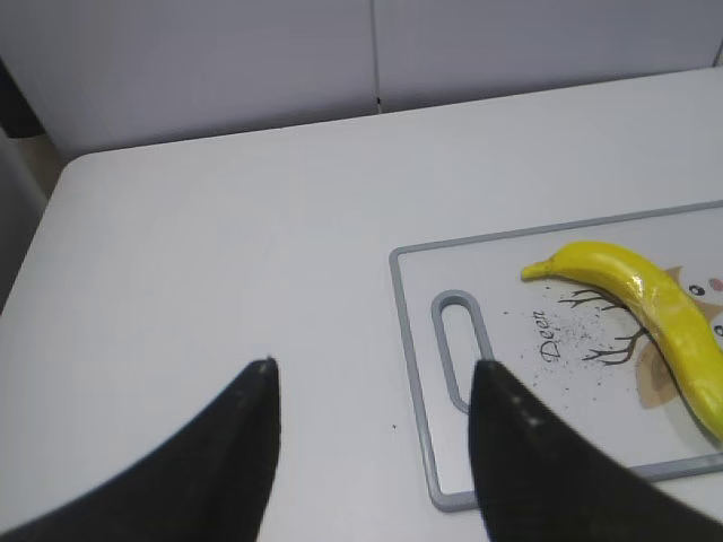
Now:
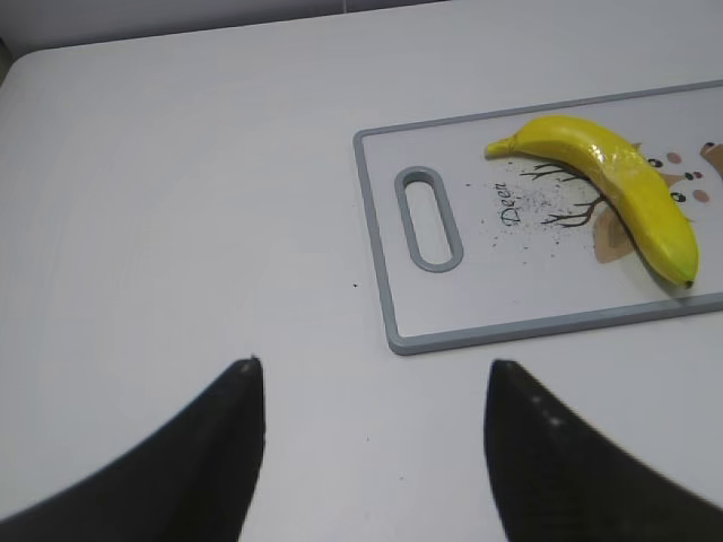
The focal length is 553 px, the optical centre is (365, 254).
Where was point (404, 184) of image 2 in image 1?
[441, 308]
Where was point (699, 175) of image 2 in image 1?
out of view
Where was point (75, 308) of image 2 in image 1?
[121, 443]
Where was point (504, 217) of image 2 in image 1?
[543, 351]
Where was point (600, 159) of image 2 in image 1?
[638, 293]
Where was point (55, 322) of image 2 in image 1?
[103, 458]
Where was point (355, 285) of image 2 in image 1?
[393, 425]
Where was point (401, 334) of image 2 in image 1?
[443, 490]
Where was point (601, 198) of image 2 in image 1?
[642, 331]
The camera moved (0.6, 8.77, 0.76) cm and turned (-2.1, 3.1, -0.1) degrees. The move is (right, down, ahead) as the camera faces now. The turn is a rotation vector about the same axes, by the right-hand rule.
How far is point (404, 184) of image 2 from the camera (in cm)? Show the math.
In image 1: (441, 308)
Lens distortion: small
With the camera's turn undone = (441, 308) rotated by (2.1, -3.1, 0.1) degrees = (410, 287)
Parallax in y = 287 - 184 = 103 px
Pixels from centre = 287 - 254 = 33 px
Depth = (focal length * move down - pixels from centre * move ahead) / parallax = (553 * 8.77 - 33 * 0.76) / 103 = (4849.81 - 25.08) / 103 = 4824.73 / 103 = 46.8 cm
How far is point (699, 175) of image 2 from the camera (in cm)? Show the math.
In image 1: out of view, so can't triangulate
Depth by eye ~ 44.7 cm
